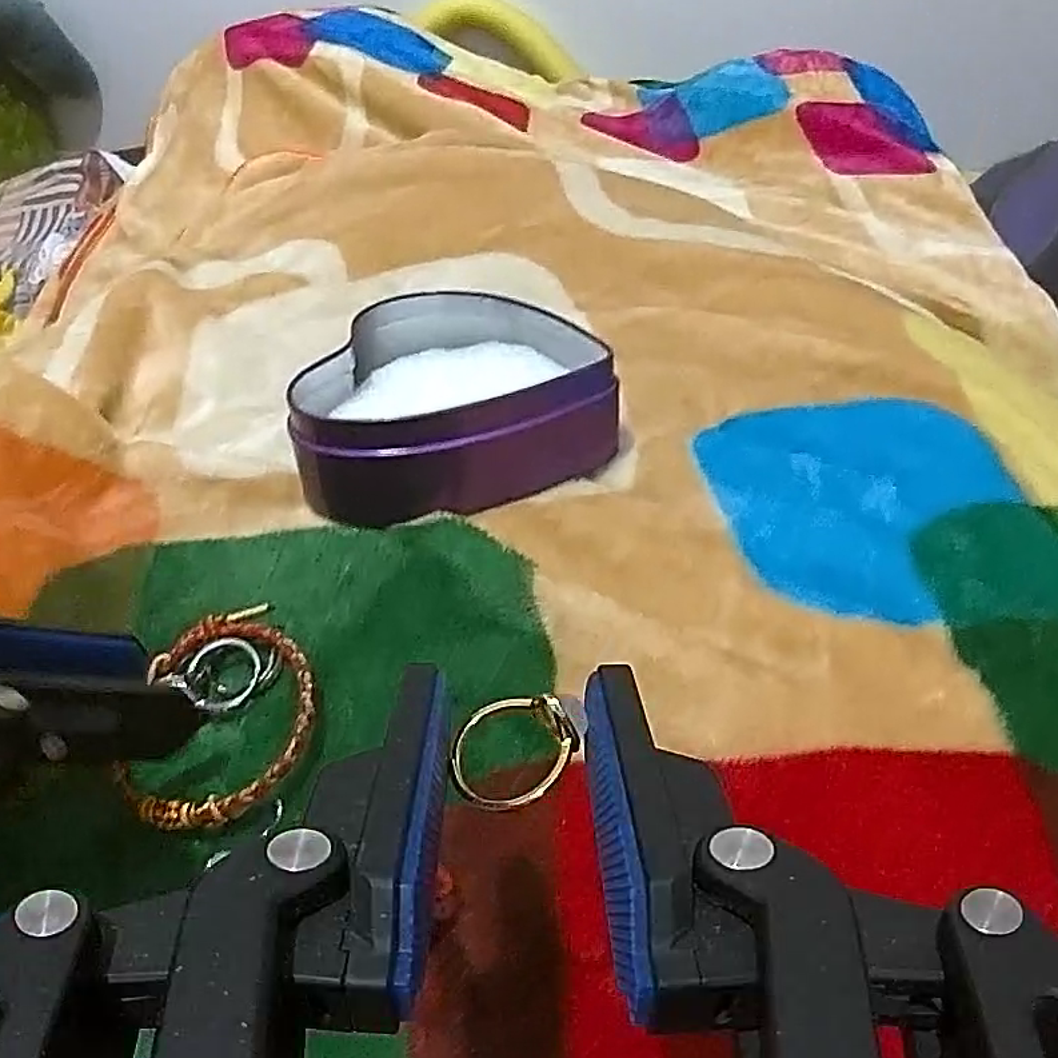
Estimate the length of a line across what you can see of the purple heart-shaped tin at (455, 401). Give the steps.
Real span ≈ 9.9 cm
Edges: (290, 425), (616, 378)
Apparent span = sqrt((616 - 290)^2 + (425 - 378)^2) = 329 px
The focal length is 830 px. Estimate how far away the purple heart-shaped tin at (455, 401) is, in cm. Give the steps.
Depth = focal length * real span / apparent span = 830 * 9.9 / 329 = 25.0 cm
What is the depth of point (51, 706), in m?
0.144
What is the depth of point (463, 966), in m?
0.140
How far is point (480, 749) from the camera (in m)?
0.178
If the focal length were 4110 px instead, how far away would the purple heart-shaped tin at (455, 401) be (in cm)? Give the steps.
Depth = focal length * real span / apparent span = 4110 * 9.9 / 329 = 123.7 cm
